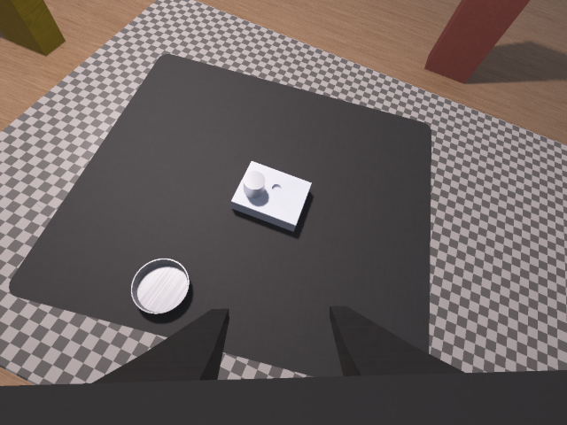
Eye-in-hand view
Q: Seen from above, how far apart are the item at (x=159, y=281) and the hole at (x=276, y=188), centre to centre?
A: 171 mm
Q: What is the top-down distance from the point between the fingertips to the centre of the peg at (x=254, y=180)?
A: 177 mm
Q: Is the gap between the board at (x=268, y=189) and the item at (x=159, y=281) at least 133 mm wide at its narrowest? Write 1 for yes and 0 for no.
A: 0
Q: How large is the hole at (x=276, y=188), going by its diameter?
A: 12 mm
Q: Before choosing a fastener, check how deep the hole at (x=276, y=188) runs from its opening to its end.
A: 4 mm
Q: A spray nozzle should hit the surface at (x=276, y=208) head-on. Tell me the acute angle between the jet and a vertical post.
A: 0 deg
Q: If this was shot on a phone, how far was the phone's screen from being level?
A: 27 deg
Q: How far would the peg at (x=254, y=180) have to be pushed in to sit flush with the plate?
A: 21 mm
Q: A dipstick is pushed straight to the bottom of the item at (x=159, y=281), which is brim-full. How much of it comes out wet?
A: 10 mm
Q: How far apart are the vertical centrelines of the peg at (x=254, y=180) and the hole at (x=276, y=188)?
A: 28 mm
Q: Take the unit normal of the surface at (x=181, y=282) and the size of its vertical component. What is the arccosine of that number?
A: 0 deg
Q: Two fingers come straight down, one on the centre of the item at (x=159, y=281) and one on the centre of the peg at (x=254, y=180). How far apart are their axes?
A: 150 mm
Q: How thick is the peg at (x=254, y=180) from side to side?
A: 26 mm
